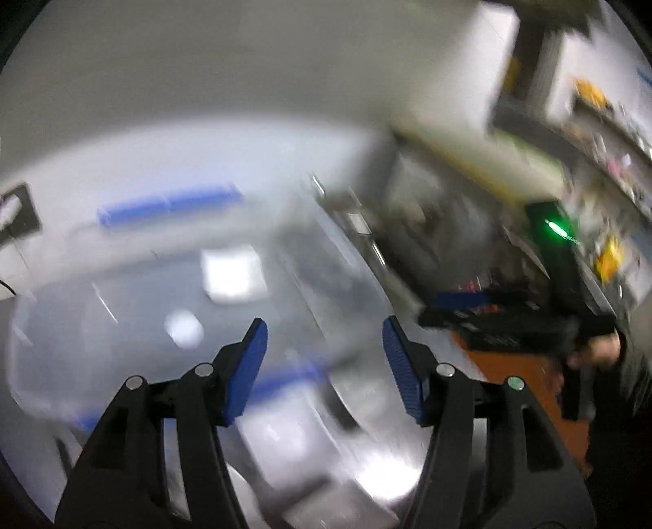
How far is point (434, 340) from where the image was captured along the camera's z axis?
36.9cm

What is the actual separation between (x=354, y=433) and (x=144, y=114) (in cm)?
48.9

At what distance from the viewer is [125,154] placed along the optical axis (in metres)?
0.24

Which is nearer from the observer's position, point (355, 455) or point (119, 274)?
point (355, 455)

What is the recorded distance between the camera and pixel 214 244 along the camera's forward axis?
0.42 m

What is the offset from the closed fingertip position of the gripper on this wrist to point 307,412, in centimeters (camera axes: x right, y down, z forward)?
(-2.0, 13.9, 13.2)

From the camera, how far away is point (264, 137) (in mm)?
345

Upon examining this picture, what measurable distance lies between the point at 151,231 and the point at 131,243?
4.4 cm

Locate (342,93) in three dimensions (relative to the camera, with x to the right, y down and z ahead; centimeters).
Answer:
(3.0, -29.2, 34.9)

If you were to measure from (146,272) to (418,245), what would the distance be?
0.50 m

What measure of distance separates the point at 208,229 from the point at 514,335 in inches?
17.15

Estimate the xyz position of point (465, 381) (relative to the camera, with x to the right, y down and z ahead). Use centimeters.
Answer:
(4.7, 3.8, 6.8)

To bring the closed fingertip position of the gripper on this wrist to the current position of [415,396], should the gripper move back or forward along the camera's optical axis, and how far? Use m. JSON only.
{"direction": "back", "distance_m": 0.058}

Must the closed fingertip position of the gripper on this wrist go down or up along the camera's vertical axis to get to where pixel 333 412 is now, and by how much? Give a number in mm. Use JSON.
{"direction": "down", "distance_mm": 142}

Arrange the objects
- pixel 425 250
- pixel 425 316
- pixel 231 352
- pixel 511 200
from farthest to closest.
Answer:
1. pixel 425 250
2. pixel 511 200
3. pixel 425 316
4. pixel 231 352

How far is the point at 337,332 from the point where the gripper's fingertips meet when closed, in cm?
23.4

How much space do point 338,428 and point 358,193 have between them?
0.44 m

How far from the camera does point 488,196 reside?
31.2 cm

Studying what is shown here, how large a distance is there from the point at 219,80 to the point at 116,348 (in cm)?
39.6

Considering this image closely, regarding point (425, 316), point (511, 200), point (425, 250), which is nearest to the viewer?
point (425, 316)

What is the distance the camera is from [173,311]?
0.32 meters

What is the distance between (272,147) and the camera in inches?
14.31

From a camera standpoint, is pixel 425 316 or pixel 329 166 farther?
pixel 329 166

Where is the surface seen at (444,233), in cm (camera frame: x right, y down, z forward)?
(20.8, -5.8, 40.0)

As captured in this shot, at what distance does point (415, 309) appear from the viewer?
16.22 inches

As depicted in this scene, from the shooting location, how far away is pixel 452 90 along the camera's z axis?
43.9cm
